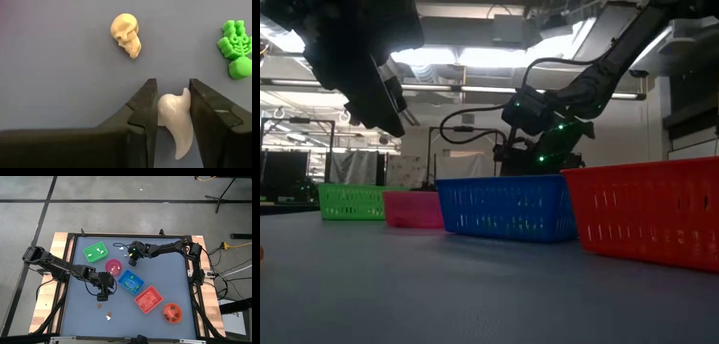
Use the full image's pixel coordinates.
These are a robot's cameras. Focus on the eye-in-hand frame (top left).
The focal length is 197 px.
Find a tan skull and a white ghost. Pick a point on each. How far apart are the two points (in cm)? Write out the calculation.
Tan skull: at (126, 34), depth ≈ 10.4 cm
White ghost: at (174, 121), depth ≈ 9.8 cm
Difference across the image ≈ 5.0 cm
Depth difference = 10.4 − 9.8 = 0.6 cm
Distance = √(difference across the image² + depth difference²) = √(5.0² + 0.6²) = 5.0 cm
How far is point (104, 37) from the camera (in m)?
0.114
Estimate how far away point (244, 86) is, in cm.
11.8
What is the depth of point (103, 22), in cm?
11.6
